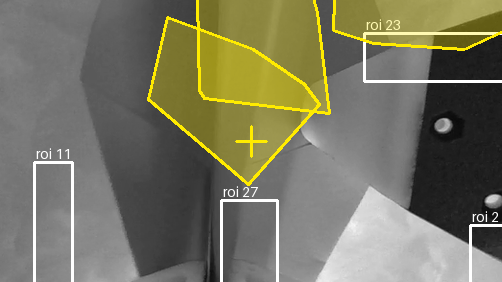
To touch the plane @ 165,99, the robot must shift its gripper 14 mm left, 32 mm up and 23 mm forward.
